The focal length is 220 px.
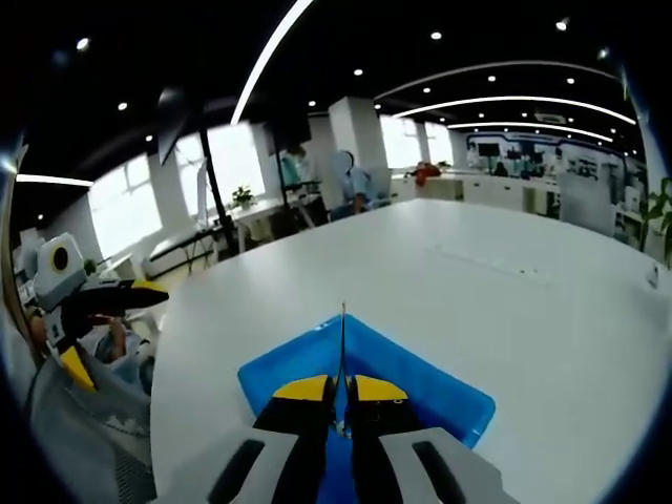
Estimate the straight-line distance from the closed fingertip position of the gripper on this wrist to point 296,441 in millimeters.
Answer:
79

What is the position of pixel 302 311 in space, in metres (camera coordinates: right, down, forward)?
(-0.055, 0.065, 0.332)

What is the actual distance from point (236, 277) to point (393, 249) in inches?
15.01

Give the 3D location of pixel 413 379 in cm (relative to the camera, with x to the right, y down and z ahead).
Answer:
(5.9, 8.8, 15.5)

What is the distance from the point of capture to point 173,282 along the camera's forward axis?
2834 mm

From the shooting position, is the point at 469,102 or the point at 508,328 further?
the point at 469,102

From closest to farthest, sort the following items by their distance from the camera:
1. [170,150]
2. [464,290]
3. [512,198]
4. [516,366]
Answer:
[516,366]
[464,290]
[170,150]
[512,198]

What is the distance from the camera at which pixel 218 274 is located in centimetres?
55.2

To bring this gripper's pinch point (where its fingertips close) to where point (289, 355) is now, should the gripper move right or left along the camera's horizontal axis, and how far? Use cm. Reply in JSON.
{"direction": "left", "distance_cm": 5.0}

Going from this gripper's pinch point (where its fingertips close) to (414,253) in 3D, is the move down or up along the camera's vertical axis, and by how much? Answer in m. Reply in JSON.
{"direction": "up", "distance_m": 0.094}

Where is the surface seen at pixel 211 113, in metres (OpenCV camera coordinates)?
(-2.248, -2.735, 2.731)

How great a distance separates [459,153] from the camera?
17.380 ft

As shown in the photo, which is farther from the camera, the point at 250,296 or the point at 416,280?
the point at 250,296

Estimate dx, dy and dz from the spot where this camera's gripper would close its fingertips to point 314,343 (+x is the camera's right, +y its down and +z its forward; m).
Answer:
(-0.028, 0.011, 0.080)

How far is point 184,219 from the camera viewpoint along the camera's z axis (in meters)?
3.322

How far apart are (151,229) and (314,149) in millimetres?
3574

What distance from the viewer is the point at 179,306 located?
41.7 cm

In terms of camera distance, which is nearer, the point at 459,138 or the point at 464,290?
the point at 464,290

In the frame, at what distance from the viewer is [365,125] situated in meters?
3.295

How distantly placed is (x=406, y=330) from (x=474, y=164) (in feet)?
18.688

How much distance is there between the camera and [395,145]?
15.022 ft

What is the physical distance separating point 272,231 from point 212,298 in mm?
2457

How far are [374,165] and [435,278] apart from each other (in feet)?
12.502

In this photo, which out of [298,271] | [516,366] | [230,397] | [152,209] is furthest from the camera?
[152,209]

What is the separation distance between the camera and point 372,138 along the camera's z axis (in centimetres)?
344.8

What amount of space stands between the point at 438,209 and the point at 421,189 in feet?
7.142

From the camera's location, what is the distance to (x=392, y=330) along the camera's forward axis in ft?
0.858
